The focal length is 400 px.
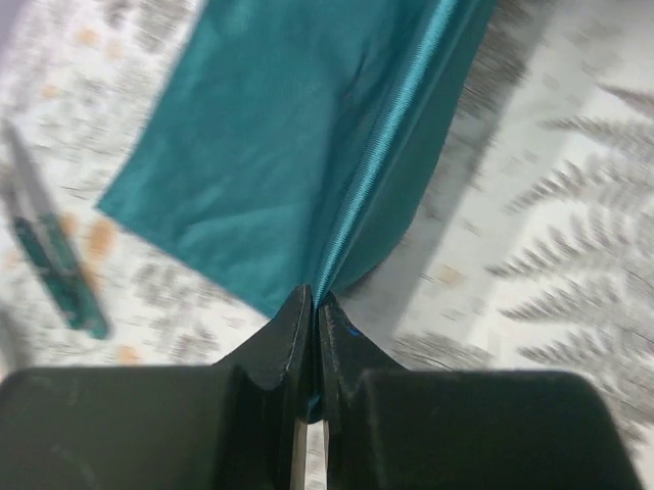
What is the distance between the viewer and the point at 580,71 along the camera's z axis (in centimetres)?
18.0

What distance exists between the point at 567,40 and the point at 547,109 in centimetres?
3.5

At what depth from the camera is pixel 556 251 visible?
17.2cm

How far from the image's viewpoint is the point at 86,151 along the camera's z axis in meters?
0.310

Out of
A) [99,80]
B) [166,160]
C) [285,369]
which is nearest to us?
[285,369]

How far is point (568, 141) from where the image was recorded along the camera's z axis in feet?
0.581

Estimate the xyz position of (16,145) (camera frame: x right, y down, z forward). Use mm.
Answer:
(-267, -91, 350)

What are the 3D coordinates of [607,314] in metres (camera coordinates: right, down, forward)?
(0.117, 0.027, 0.161)

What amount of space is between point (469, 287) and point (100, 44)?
0.342 metres

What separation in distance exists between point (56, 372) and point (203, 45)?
0.287 m

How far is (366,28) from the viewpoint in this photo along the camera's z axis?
226 mm

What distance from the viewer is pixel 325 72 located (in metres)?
0.232

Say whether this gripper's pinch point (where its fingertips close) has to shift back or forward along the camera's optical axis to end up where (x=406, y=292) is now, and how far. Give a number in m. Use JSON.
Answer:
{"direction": "forward", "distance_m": 0.046}

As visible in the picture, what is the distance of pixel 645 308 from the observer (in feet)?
0.513

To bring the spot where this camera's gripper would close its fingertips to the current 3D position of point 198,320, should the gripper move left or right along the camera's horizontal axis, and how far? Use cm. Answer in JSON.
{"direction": "left", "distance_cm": 7.1}

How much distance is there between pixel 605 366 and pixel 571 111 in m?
0.111

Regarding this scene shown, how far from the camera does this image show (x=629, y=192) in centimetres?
16.5

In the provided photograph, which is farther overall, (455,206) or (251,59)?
(251,59)

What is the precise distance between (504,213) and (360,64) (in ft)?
0.378

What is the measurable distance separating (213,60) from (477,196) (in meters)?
0.194

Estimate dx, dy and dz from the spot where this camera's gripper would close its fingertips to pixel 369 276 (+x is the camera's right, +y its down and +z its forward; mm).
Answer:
(27, -4, 54)

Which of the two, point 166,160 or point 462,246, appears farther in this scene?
point 166,160

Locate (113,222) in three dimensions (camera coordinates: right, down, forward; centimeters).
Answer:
(-14.6, -1.9, 28.4)

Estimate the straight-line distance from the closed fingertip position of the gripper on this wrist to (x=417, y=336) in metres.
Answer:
0.067

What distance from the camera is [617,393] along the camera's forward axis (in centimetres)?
15.5

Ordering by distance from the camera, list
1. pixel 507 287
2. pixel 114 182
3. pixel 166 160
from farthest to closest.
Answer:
pixel 114 182 > pixel 166 160 > pixel 507 287
